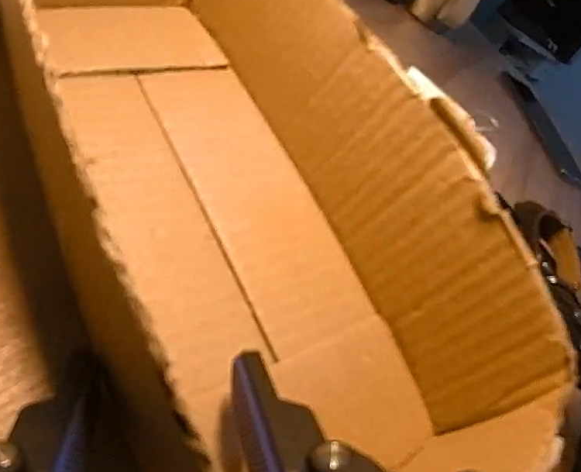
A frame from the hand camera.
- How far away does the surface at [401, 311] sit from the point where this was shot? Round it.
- roughly 7 in
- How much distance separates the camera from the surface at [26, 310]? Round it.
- roughly 5 in
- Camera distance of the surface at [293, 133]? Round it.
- roughly 8 in
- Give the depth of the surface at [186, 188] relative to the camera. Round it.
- roughly 7 in
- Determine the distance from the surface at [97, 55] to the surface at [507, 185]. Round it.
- roughly 13 in
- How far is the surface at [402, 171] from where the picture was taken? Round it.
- roughly 7 in
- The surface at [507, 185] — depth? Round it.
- roughly 15 in
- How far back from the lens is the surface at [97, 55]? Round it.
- roughly 8 in
